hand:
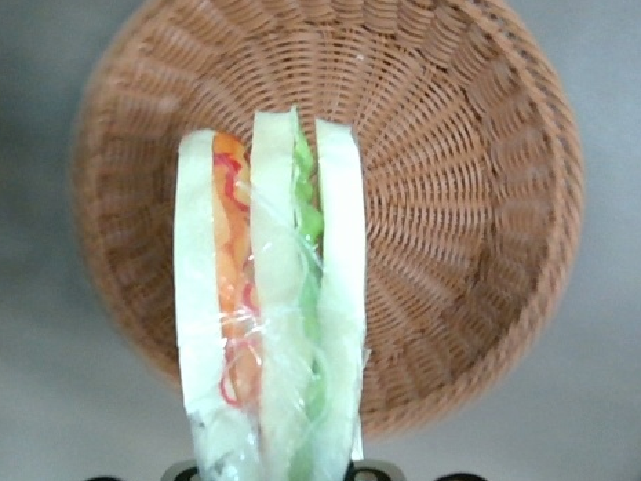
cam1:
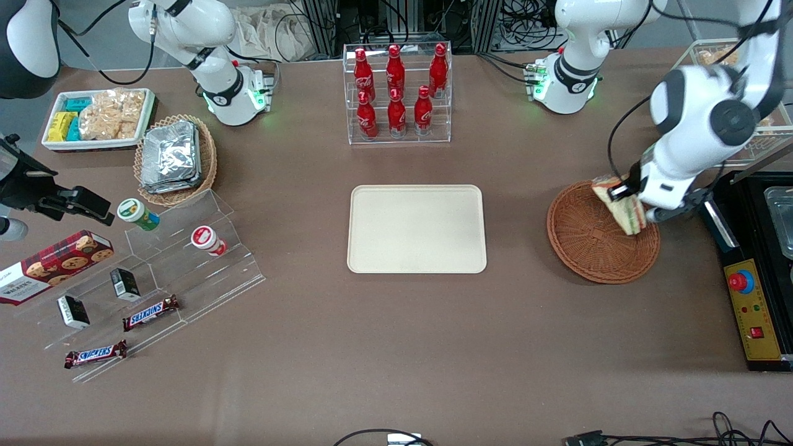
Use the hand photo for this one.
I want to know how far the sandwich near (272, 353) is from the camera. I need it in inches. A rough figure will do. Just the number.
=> 4
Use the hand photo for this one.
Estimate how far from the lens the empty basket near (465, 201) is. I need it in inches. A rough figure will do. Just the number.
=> 13
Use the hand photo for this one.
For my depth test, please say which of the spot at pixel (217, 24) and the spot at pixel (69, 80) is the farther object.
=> spot at pixel (69, 80)
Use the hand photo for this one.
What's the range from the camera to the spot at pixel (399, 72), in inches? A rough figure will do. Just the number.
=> 13
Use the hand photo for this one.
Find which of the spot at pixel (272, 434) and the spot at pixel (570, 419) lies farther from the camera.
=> spot at pixel (570, 419)
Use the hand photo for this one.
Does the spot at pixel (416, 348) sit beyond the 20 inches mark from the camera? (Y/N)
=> N
